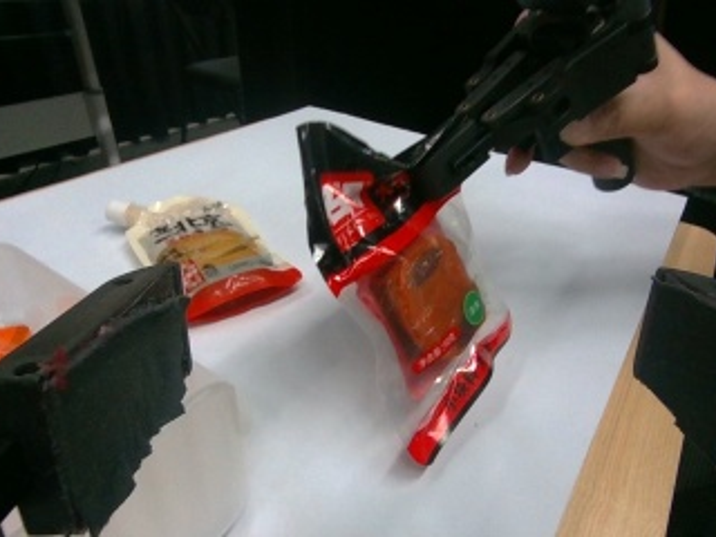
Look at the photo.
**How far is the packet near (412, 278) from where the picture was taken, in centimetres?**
22.7

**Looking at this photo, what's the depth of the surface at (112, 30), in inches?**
81.0

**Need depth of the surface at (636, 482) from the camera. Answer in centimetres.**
24.3

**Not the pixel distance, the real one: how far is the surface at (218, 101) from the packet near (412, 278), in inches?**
105.5

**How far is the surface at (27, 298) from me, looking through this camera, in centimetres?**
28.2

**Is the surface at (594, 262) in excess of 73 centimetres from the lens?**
No

